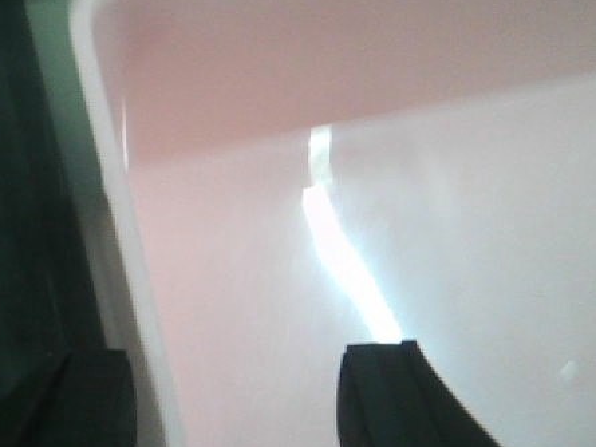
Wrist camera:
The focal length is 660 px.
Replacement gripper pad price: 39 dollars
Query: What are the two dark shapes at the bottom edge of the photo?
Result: Gripper fingers
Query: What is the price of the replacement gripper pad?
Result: The replacement gripper pad costs 39 dollars.
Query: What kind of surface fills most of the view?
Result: A smooth, pale pinkish-white surface with a raised edge on the left fills most of the view.
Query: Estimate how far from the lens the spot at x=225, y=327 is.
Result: 22.9 cm
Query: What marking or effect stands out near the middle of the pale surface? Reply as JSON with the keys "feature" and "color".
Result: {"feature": "bright streak of reflected light", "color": "white"}
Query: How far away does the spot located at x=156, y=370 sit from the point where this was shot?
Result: 14.6 cm
